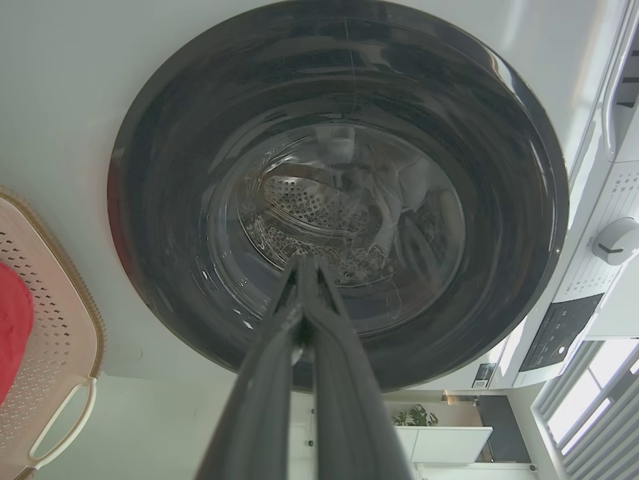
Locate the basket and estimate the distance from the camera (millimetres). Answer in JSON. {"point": [58, 321], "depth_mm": 400}
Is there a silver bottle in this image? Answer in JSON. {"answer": false}
